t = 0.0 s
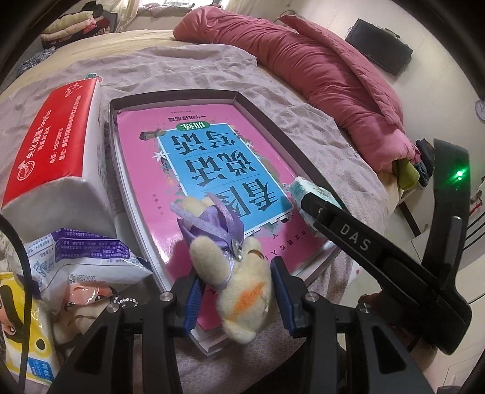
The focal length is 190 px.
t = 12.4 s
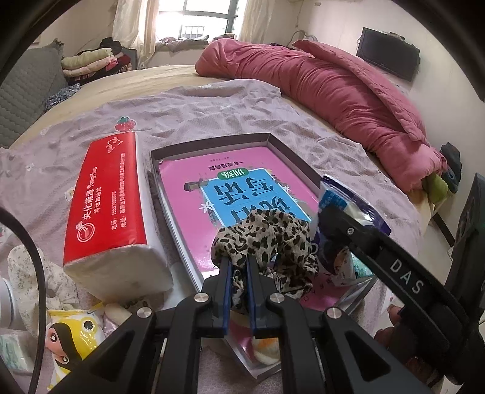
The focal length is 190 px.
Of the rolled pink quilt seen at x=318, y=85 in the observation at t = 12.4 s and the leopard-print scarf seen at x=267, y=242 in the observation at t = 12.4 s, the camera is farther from the rolled pink quilt.
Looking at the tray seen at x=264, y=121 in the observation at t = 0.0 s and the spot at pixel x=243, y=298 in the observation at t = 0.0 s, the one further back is the tray seen at x=264, y=121 in the observation at t = 0.0 s.
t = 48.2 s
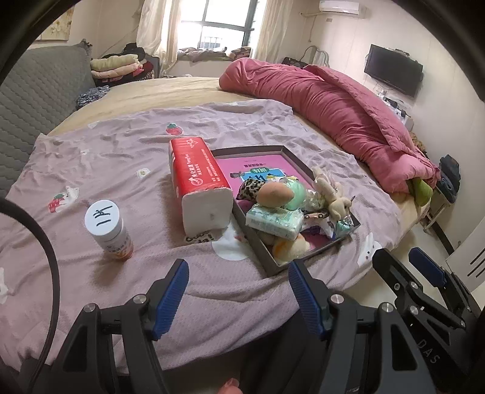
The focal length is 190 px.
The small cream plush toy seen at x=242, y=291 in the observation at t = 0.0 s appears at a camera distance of 88mm.
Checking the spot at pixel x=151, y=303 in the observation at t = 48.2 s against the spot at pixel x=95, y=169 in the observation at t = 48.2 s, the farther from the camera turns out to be the spot at pixel x=95, y=169 in the observation at t = 48.2 s.
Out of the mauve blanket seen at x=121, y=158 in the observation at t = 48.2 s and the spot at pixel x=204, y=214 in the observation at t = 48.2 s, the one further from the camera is the mauve blanket seen at x=121, y=158 in the observation at t = 48.2 s.
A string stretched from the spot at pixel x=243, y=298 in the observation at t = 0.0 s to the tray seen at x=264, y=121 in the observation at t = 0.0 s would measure 268mm.
